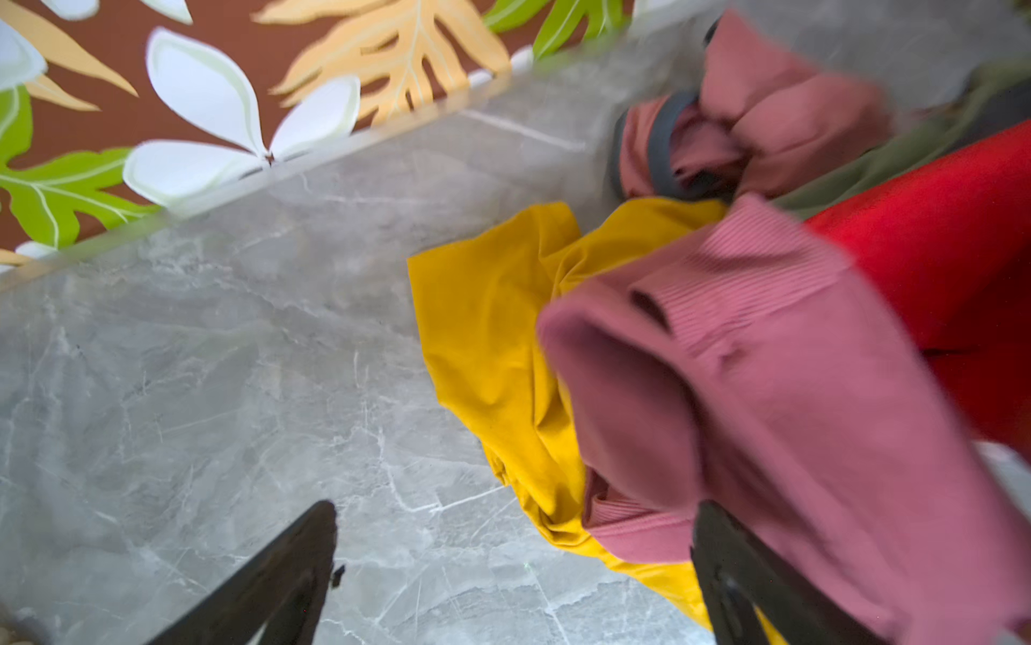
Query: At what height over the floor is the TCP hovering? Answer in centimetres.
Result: The tips are 17cm up.
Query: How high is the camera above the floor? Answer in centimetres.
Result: It's 27cm up.
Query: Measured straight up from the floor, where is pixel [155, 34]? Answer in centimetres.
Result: It's 10cm up.
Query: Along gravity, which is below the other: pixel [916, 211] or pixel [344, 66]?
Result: It's pixel [344, 66].
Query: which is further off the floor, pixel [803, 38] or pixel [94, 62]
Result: Pixel [94, 62] is higher.
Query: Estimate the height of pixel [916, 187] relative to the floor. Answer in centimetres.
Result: It's 14cm up.
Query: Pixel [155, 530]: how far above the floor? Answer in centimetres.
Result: It's 0cm up.
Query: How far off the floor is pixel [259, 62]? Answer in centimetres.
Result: Its height is 6cm.
